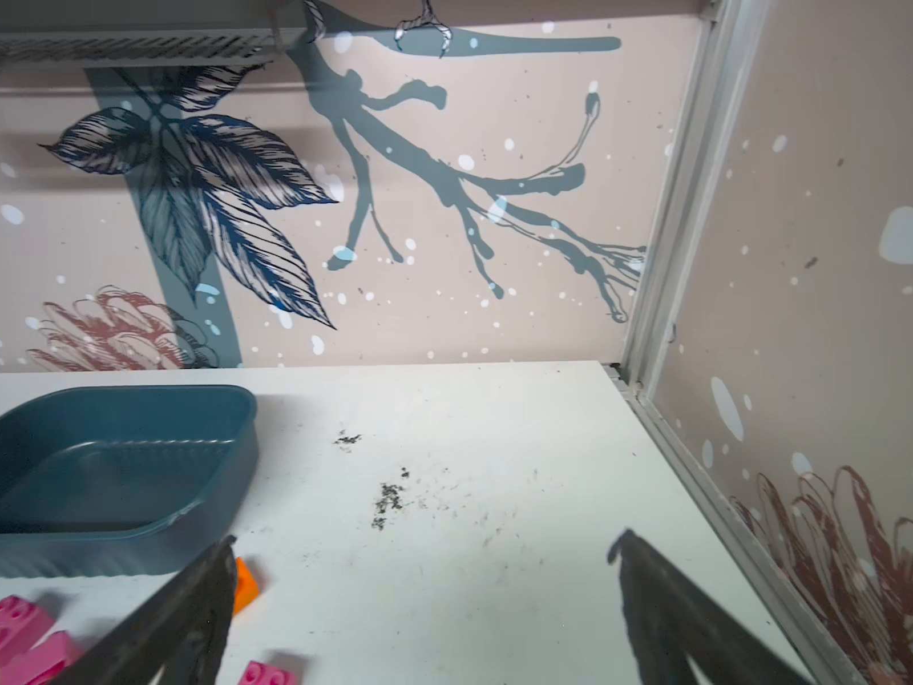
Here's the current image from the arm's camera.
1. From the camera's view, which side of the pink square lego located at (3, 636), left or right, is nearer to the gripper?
right
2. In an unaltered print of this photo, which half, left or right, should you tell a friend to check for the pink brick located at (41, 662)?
left
